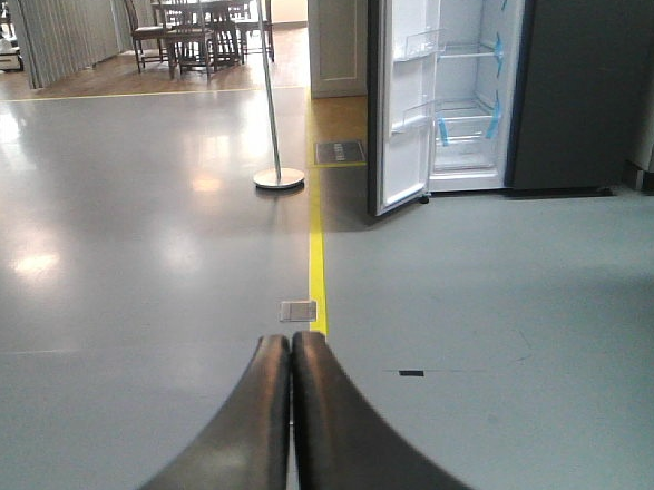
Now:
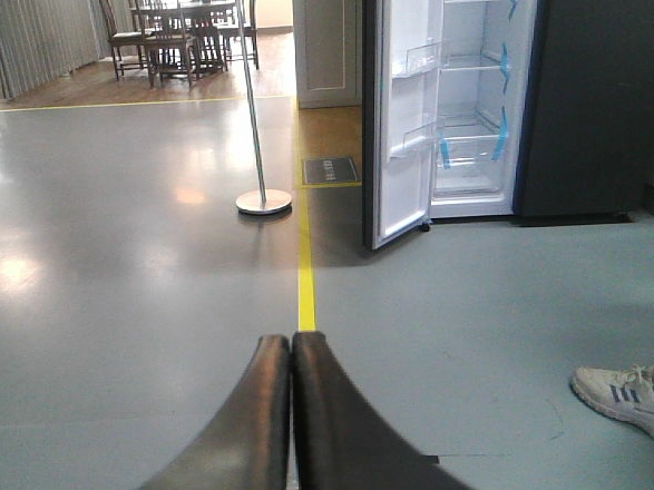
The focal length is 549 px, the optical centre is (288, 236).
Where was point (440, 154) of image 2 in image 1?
[439, 133]
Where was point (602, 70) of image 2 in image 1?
[584, 56]
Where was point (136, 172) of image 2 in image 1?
[160, 154]
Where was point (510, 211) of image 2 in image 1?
[503, 185]
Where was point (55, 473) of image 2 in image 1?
[106, 384]
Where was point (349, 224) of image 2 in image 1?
[356, 197]
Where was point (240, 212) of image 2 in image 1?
[257, 187]
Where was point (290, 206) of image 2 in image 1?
[302, 182]
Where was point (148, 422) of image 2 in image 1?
[181, 348]
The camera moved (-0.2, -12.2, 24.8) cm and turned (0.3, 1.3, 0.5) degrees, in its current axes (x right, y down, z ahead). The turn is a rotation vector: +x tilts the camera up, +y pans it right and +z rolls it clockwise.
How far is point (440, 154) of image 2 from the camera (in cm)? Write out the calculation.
Same point in image 1: (439, 133)
Lens distortion: small
With the camera's turn undone = (439, 133) rotated by (-0.3, -1.3, -0.5) degrees = (425, 135)
Disparity in y = 135 − 154 = -19 px
Pixels from centre = 135 − 236 = -101 px
Depth = (focal length × move down − pixels from centre × move ahead) ÷ disparity = (549 × (-12.2) − (-101) × 24.8) ÷ (-19) = (-6697.8 − (-2504.8)) ÷ (-19) = -4193 ÷ (-19) = 220.7 cm
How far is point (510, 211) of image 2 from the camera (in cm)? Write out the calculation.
Same point in image 1: (503, 185)
Lens distortion: small
With the camera's turn undone = (503, 185) rotated by (-0.3, -1.3, -0.5) degrees = (488, 187)
Disparity in y = 187 − 211 = -24 px
Pixels from centre = 187 − 236 = -49 px
Depth = (focal length × move down − pixels from centre × move ahead) ÷ disparity = (549 × (-12.2) − (-49) × 24.8) ÷ (-24) = (-6697.8 − (-1215.2)) ÷ (-24) = -5482.6 ÷ (-24) = 228.4 cm
